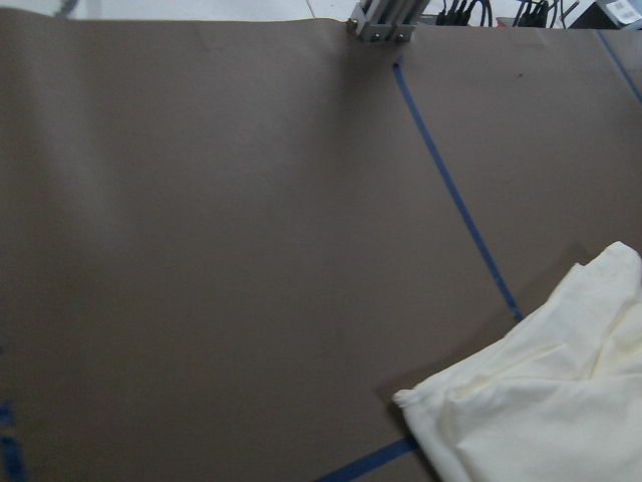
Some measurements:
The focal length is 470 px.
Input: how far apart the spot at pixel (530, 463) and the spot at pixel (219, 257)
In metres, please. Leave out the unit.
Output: 0.287
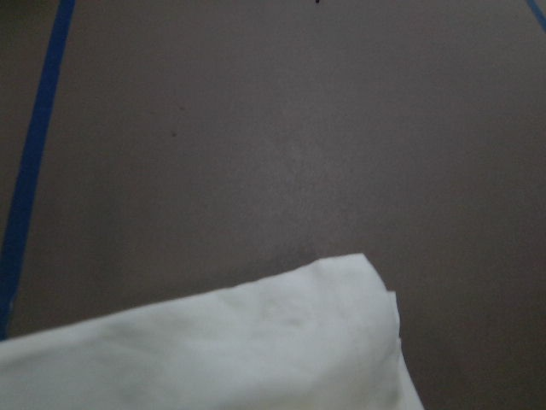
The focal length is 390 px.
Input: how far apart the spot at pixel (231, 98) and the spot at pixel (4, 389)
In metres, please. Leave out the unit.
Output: 0.191
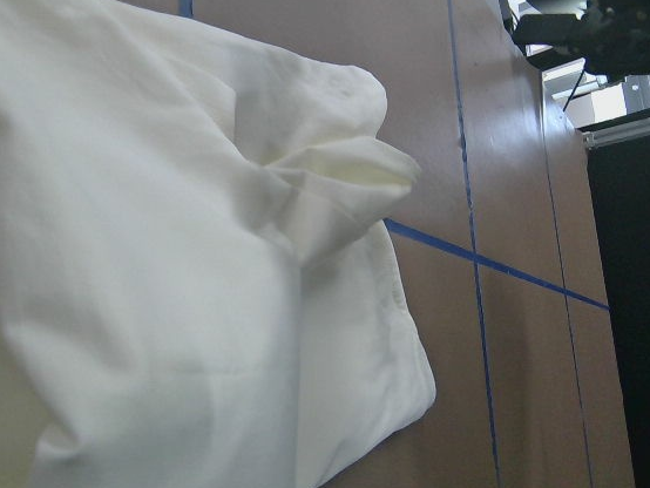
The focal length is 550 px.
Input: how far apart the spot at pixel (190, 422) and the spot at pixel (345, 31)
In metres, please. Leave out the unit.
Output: 0.353
